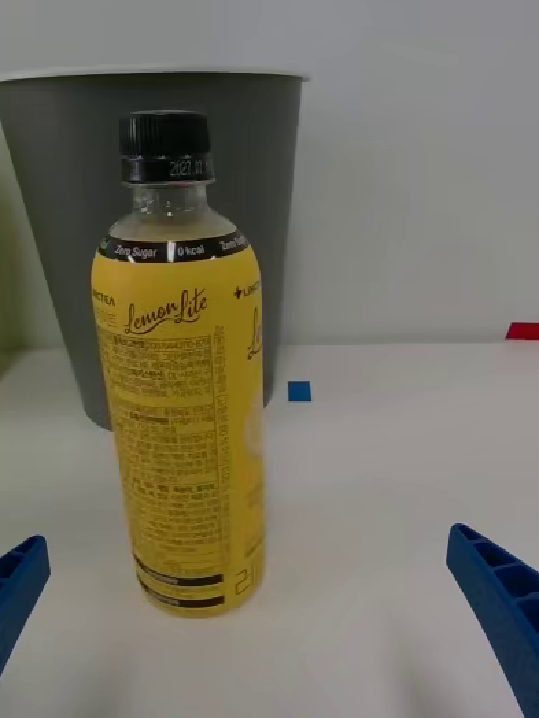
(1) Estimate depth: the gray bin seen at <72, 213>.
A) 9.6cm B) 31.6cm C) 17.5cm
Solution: B)
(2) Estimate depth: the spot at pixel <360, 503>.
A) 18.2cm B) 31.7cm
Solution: B)
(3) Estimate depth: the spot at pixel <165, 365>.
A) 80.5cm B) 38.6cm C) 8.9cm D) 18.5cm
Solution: D)
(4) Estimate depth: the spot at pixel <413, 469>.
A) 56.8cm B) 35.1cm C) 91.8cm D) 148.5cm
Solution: B)
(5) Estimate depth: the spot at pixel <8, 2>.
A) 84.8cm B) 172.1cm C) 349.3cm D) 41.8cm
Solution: D)
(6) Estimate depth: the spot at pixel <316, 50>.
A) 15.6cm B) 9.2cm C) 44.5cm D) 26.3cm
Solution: C)
